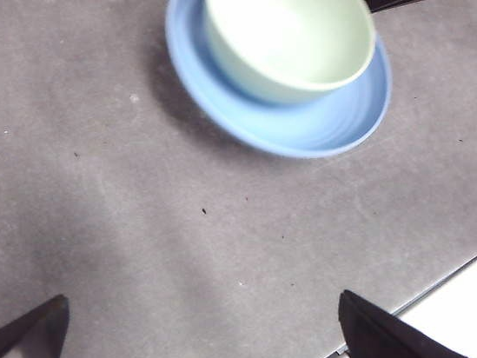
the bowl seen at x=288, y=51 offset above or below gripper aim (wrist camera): 8.0 centimeters up
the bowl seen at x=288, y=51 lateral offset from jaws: 8.4 centimeters right
